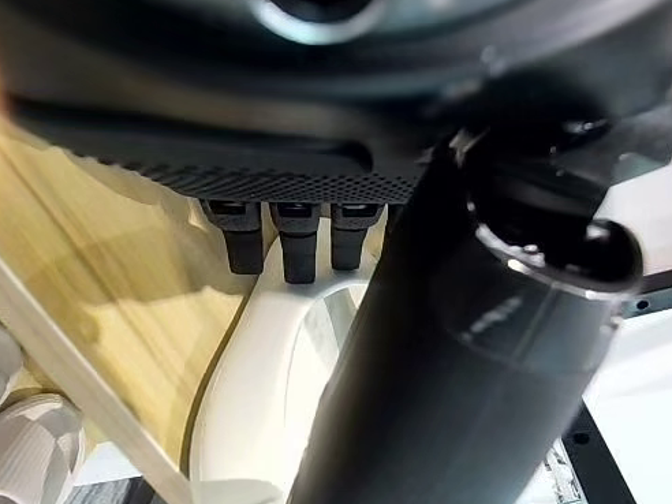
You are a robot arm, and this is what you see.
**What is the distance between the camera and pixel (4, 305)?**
0.105 meters

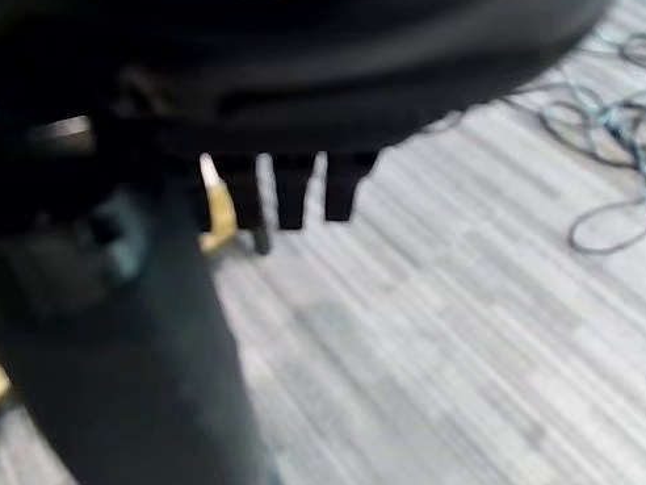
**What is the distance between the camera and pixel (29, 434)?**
0.534 meters

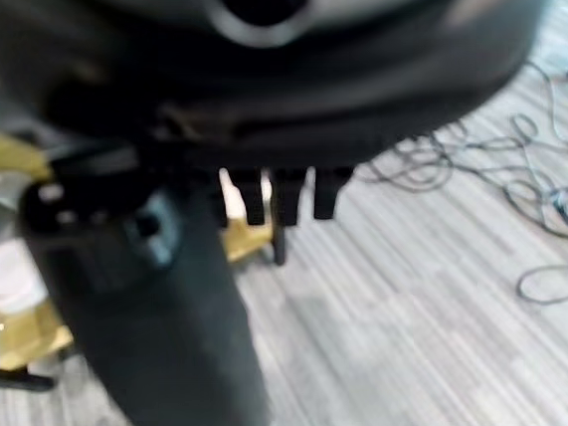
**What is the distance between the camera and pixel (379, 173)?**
0.774 meters

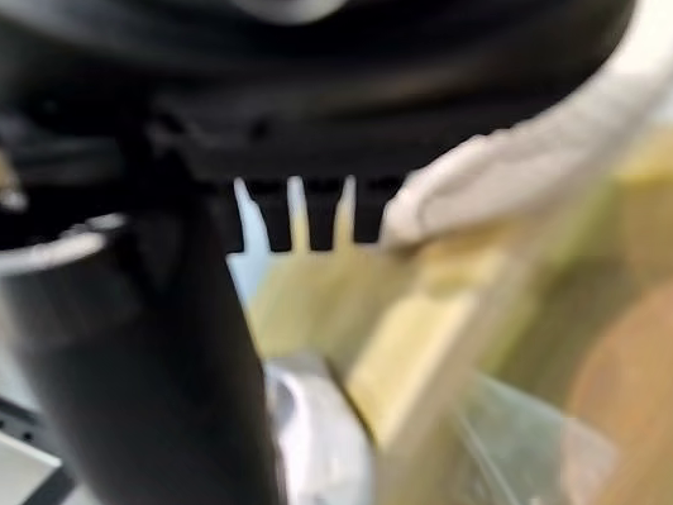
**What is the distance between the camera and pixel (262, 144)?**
0.061 meters

